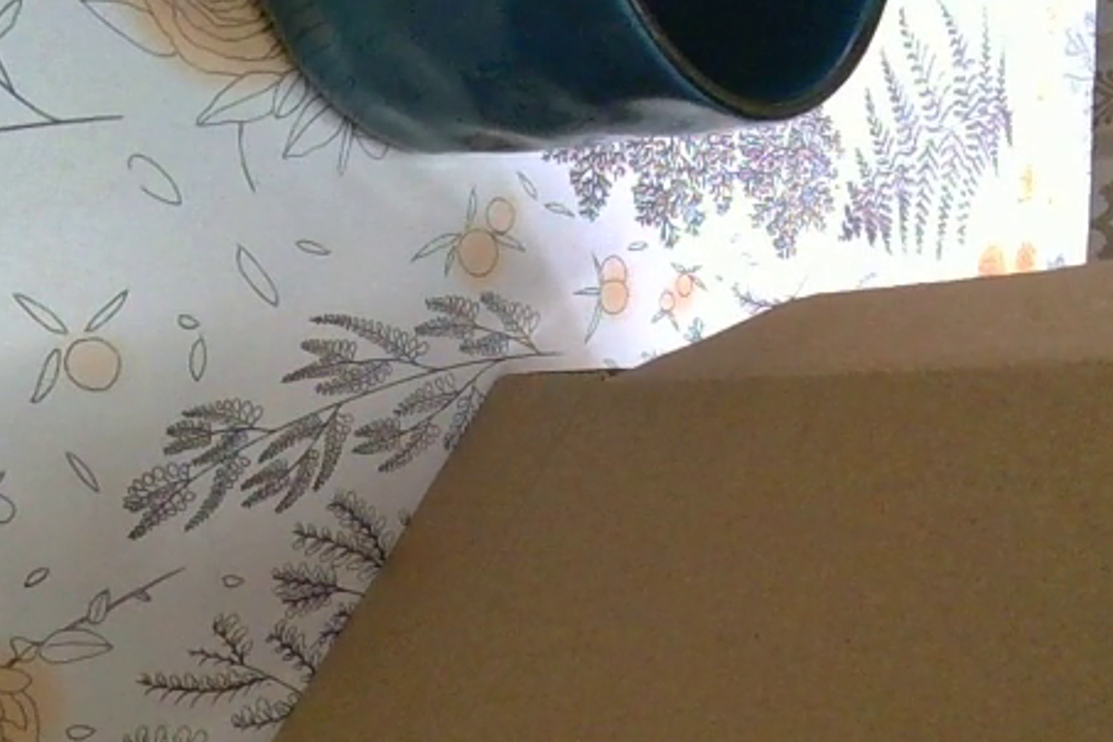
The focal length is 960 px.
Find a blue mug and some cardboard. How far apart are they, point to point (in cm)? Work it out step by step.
Blue mug: pixel (455, 23), depth: about 14.5 cm
Cardboard: pixel (821, 536), depth: about 13.6 cm
Offset in the image plane: about 9.4 cm
Depth offset = 14.5 - 13.6 = 0.9 cm
Total distance = sqrt(offset in the image plane^2 + depth offset^2) = sqrt(9.4^2 + 0.9^2) = 9.4 cm
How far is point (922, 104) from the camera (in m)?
0.36
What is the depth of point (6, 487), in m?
0.16
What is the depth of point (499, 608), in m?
0.18
